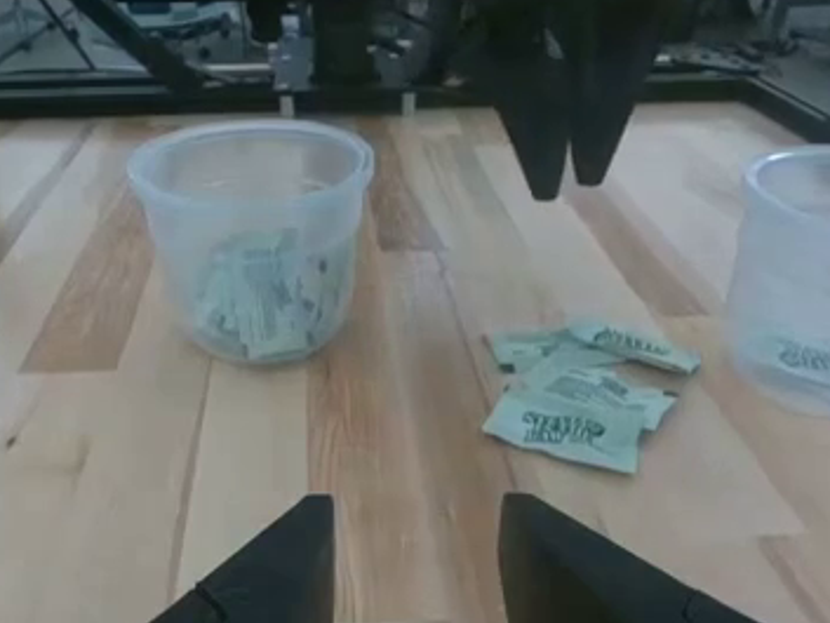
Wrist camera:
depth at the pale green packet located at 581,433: 0.309 meters
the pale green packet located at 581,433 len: 0.058 meters
